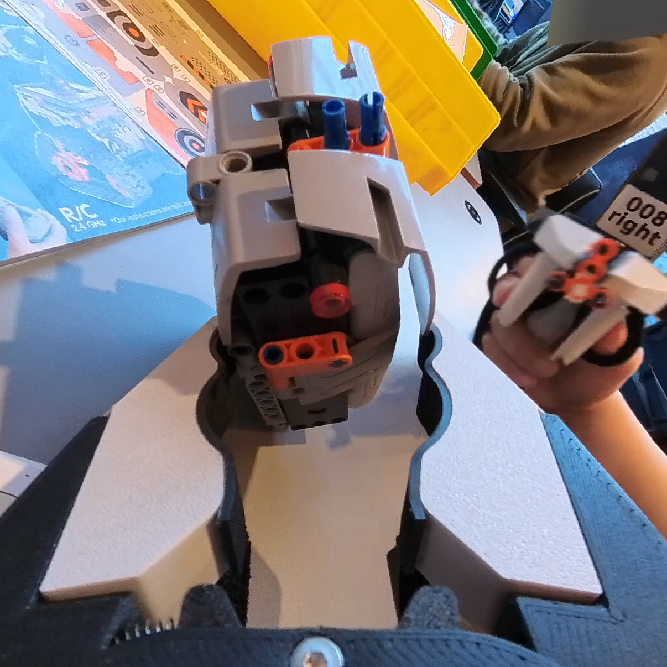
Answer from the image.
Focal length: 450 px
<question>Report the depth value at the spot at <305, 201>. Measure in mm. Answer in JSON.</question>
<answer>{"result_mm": 87}</answer>
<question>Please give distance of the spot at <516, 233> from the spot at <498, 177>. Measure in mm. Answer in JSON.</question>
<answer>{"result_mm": 143}</answer>
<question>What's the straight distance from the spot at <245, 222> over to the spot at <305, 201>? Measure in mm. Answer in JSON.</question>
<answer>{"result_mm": 13}</answer>
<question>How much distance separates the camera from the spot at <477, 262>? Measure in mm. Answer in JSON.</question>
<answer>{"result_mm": 481}</answer>
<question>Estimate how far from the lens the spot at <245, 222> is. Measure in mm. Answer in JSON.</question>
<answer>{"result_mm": 90}</answer>
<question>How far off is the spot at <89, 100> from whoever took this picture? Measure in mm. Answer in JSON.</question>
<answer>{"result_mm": 199}</answer>
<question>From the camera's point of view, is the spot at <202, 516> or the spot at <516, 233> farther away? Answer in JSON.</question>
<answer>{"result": "spot at <516, 233>"}</answer>
